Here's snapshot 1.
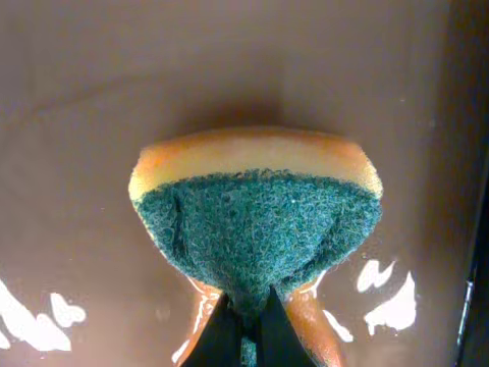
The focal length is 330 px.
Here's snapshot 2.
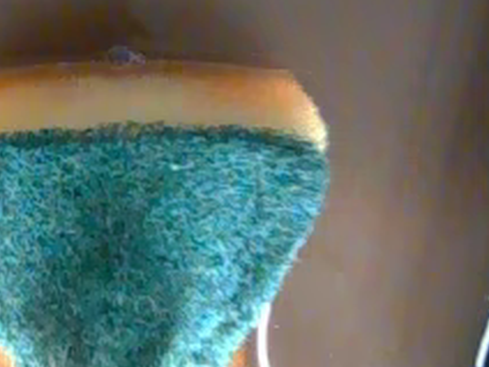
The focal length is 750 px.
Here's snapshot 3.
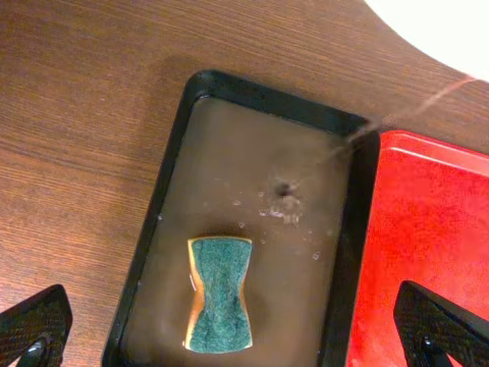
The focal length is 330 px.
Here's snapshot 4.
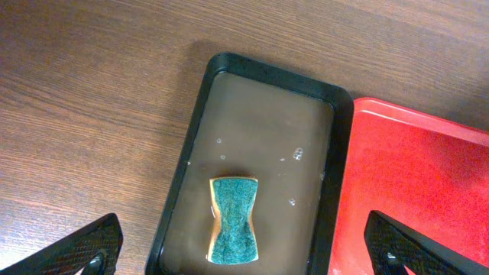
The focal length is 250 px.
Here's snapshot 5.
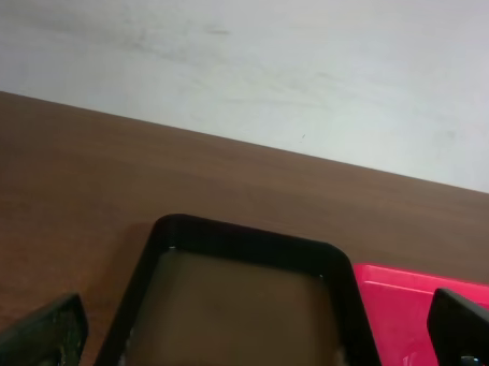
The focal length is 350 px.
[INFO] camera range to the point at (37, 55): 55.2 centimetres
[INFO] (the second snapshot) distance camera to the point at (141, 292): 9.5 centimetres
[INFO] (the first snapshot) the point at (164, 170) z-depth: 8.1 centimetres
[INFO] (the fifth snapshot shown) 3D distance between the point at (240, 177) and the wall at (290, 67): 20.0 centimetres
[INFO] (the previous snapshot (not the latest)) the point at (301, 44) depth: 36.0 centimetres
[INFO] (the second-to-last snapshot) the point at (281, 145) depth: 32.3 centimetres
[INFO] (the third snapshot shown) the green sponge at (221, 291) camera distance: 27.0 centimetres
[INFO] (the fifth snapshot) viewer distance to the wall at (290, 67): 55.5 centimetres
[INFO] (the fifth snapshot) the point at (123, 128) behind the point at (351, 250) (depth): 15.1 centimetres
